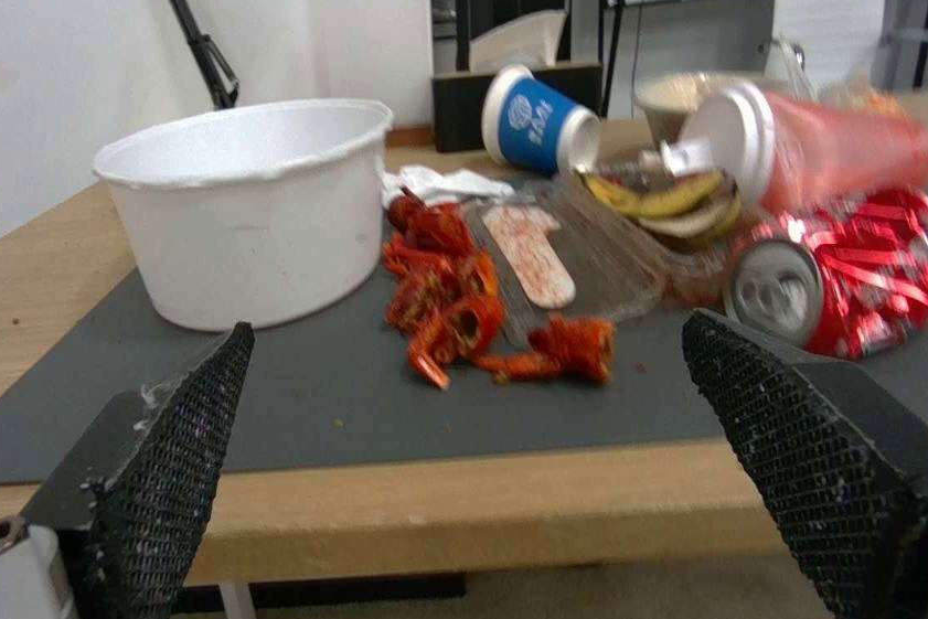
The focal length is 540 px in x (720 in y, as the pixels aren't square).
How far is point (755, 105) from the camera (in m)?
0.397
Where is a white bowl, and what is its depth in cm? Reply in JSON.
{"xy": [251, 212], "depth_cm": 32.9}
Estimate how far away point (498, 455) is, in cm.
25.1
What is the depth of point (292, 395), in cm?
30.8
